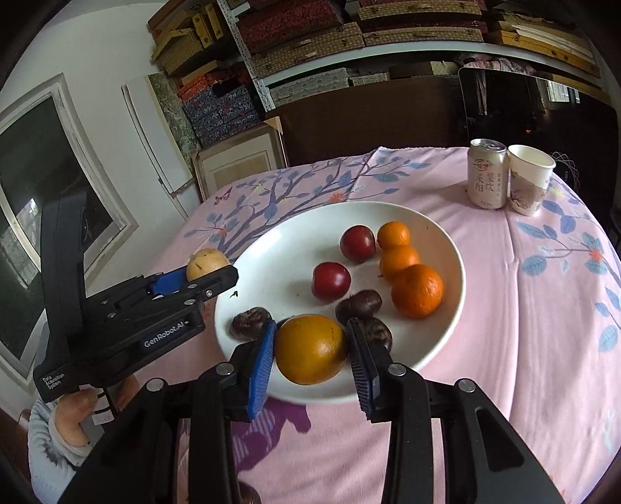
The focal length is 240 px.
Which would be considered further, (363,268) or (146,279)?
(363,268)

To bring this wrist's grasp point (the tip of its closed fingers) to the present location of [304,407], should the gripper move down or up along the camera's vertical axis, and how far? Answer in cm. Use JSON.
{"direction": "down", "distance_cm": 8.3}

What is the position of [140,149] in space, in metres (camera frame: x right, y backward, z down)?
(-0.989, -0.993, -0.660)

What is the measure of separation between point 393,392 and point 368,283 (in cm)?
18.2

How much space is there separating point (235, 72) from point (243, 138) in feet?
1.977

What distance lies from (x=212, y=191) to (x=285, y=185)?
1.047 metres

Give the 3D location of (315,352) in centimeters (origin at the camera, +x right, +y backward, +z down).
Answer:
(0.2, -10.0, 3.8)

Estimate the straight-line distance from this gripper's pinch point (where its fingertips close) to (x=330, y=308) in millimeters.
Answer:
109

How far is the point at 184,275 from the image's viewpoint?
7.76 inches

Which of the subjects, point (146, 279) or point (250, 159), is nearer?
point (146, 279)

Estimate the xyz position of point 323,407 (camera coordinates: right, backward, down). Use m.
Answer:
(0.010, -0.171, 0.117)

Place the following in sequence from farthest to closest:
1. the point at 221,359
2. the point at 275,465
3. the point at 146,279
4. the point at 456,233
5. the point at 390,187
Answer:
the point at 390,187 → the point at 456,233 → the point at 221,359 → the point at 146,279 → the point at 275,465

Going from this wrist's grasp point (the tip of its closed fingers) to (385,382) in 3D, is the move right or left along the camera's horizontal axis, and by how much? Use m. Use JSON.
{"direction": "right", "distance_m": 0.023}

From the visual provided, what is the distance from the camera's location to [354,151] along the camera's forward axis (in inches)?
40.03

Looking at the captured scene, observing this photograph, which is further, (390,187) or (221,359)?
(390,187)

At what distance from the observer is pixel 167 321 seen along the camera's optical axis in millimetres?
110

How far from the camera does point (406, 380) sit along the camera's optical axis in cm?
6.5

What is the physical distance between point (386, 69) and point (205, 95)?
1049 millimetres

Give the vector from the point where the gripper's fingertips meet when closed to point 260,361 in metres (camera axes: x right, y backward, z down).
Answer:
(-0.020, 0.048, -0.001)

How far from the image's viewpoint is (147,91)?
2.899 ft

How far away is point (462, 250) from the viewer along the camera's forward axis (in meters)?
0.235

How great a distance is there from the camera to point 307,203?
1.390 ft

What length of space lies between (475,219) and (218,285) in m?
0.312

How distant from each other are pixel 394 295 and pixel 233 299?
0.176 meters

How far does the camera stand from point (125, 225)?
41.84 inches

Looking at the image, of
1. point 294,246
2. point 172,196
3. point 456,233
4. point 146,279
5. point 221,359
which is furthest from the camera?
point 172,196

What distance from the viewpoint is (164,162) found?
3.804 feet
